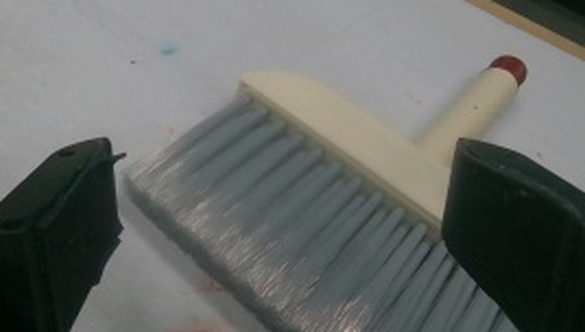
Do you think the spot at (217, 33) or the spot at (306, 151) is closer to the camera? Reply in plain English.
The spot at (306, 151) is closest.
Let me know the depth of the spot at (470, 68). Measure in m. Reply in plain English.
It's about 0.324 m away.
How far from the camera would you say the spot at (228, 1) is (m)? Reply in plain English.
0.289 m or so.
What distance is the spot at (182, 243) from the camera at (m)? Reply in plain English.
The depth is 0.159 m.
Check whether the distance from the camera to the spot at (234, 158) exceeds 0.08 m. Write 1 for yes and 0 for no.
1
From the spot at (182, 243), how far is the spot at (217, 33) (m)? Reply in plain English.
roughly 0.142 m
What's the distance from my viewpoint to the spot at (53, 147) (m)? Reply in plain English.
0.171 m.
